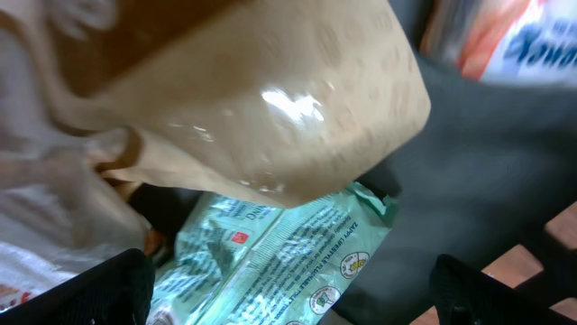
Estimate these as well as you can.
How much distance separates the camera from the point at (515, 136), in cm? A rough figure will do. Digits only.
11
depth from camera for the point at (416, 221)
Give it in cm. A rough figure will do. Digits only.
13
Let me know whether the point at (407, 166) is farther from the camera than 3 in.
Yes.
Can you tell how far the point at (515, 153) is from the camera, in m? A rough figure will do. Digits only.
0.11
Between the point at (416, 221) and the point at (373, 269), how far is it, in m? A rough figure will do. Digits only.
0.03
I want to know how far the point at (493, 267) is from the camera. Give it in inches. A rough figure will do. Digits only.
5
